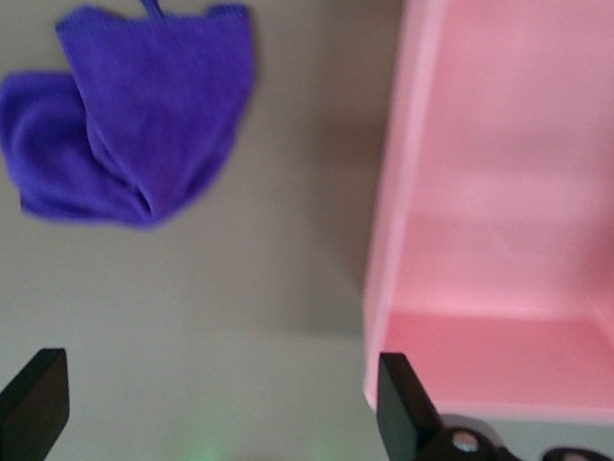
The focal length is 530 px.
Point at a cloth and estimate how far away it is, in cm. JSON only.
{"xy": [131, 114], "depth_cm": 37.4}
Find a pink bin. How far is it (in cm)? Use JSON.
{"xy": [531, 211], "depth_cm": 42.4}
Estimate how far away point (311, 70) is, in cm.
37.8
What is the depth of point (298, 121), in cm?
39.9
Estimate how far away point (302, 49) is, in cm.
37.1
